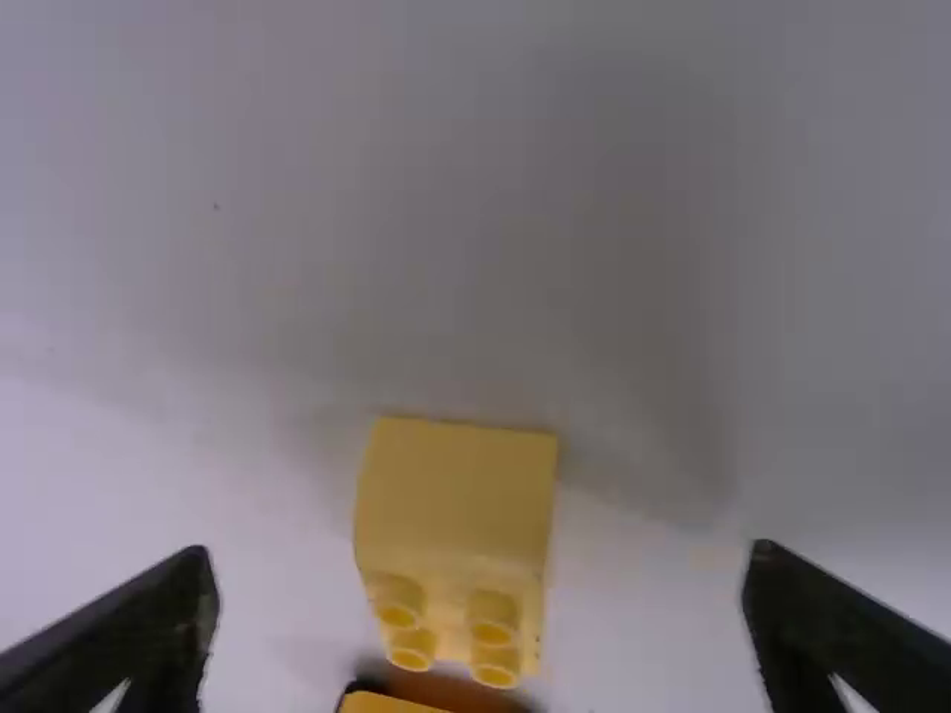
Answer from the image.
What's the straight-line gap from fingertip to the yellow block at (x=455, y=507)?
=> About 1.4 cm.
